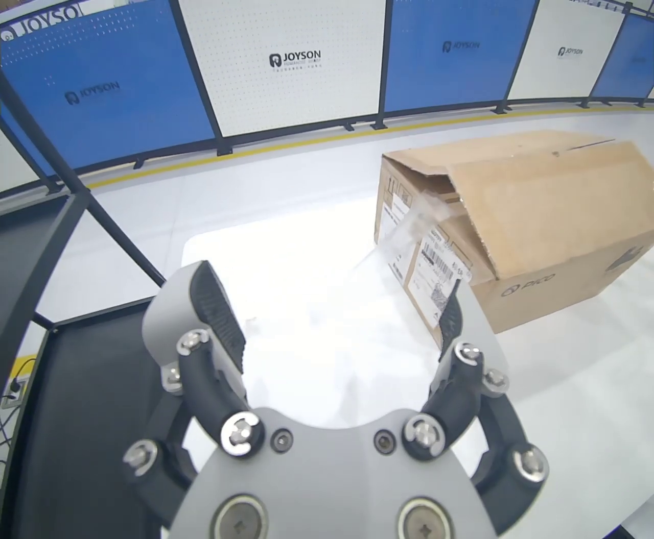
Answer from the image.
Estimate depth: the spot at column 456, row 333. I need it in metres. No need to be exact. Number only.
0.1
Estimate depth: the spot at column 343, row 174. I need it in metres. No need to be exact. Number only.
1.8
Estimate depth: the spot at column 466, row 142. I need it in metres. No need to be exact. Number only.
0.3
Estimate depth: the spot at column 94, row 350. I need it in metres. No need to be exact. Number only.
0.6
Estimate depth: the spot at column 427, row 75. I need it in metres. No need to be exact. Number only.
2.1
